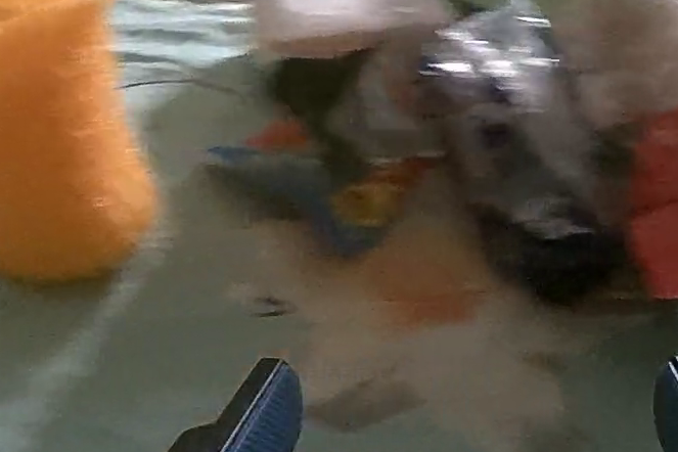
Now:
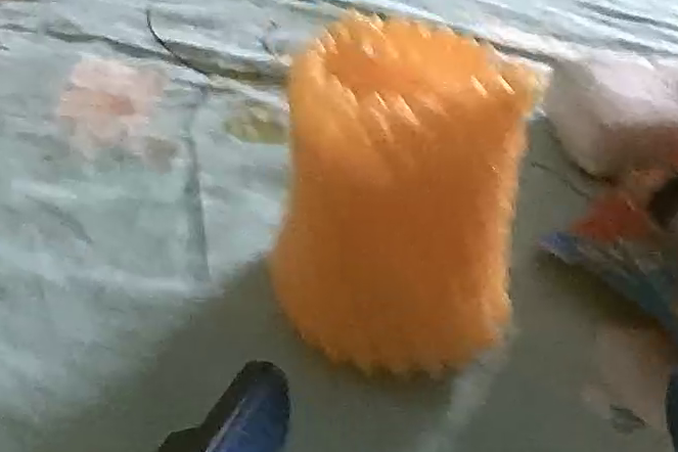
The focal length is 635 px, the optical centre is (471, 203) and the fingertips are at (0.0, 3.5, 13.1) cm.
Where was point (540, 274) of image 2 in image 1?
[206, 185]
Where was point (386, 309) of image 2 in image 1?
[29, 220]
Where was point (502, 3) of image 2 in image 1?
out of view
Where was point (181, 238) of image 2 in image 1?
out of view
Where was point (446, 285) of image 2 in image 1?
[64, 190]
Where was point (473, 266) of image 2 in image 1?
[84, 168]
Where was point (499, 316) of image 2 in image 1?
[135, 218]
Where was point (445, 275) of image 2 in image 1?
[60, 180]
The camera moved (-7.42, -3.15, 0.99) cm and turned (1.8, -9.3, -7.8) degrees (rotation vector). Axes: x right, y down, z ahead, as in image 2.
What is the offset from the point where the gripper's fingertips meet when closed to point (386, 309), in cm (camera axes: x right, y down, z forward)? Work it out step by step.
Same point in image 1: (29, 220)
Lens distortion: too large to triangulate
Depth: about 14.0 cm
Right of the camera = (x - centre x) * depth / focal length = (386 - 471) * 14.0 / 635 = -1.9 cm
Down from the camera = (y - centre y) * depth / focal length = (309 - 203) * 14.0 / 635 = 2.3 cm
From the fingertips = (right, down, depth) - fingertips = (-1.9, 2.3, 14.0) - (0.0, 3.5, 13.1) = (-1.9, -1.2, 0.9) cm
Between the fingers? maybe
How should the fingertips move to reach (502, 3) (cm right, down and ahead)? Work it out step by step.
Same point in image 1: out of view, so can't triangulate
Depth: about 33.5 cm
Right of the camera: about 1.7 cm
Down from the camera: about -10.9 cm
From the fingertips = (right, down, depth) - fingertips = (1.7, -10.9, 33.5) - (0.0, 3.5, 13.1) = (1.7, -14.4, 20.4) cm
Between the fingers? no
